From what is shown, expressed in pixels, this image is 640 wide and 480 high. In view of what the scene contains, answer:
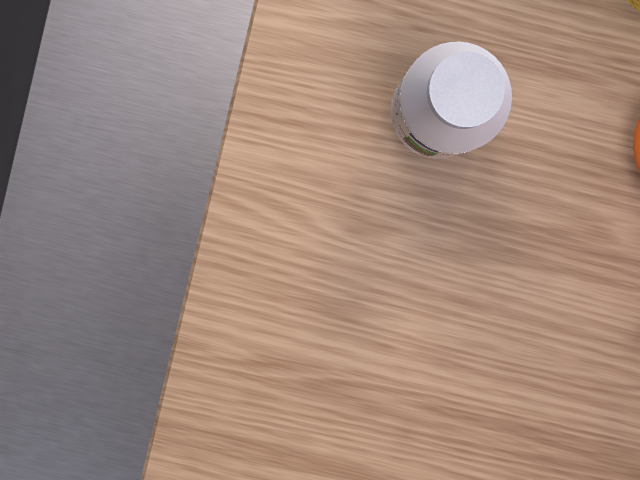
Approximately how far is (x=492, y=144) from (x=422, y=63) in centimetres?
10.4

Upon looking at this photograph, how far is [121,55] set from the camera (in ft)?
3.95

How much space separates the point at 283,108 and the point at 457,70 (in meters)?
0.14

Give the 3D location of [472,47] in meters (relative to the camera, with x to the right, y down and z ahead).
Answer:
(0.064, -0.081, 0.519)

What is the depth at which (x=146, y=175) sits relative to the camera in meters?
1.21

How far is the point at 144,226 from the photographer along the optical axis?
121.1 cm

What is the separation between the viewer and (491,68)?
1.600 feet

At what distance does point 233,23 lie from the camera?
47.41 inches

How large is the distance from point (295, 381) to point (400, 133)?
13.4 cm

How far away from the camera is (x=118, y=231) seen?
1.21m

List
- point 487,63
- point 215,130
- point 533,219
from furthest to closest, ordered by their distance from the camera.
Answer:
1. point 215,130
2. point 533,219
3. point 487,63

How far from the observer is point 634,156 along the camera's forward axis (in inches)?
22.92

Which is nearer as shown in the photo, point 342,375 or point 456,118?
point 456,118

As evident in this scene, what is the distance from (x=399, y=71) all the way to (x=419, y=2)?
3.5 cm

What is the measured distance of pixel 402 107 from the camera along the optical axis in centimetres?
52.6

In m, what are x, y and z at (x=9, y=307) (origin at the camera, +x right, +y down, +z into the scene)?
(-0.307, 0.067, 1.213)

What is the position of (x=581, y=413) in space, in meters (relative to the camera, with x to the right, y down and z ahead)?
(0.130, 0.087, 0.612)

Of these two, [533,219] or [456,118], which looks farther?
[533,219]

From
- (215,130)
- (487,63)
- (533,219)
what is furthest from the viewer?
(215,130)

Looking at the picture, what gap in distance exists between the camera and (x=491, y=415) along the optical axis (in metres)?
0.61

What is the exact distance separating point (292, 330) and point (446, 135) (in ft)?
0.49

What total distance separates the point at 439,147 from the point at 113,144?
28.83 inches
